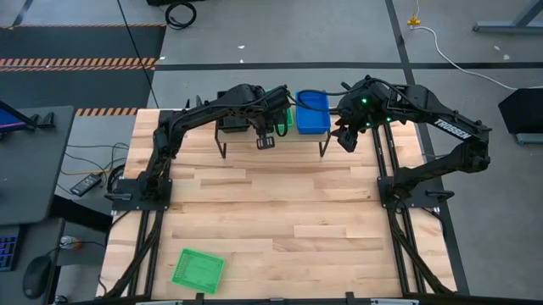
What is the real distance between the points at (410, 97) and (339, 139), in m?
0.188
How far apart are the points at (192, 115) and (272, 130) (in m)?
0.279
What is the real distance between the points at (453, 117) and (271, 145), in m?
0.473
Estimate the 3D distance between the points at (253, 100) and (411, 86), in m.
0.371
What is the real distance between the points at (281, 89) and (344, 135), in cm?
20.7
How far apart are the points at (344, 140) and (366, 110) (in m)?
0.094
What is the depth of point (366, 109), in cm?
69.7
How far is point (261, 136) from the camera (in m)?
0.847
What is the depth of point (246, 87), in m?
0.703
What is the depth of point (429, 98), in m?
0.597
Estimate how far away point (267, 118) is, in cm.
80.7
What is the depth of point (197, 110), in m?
0.697
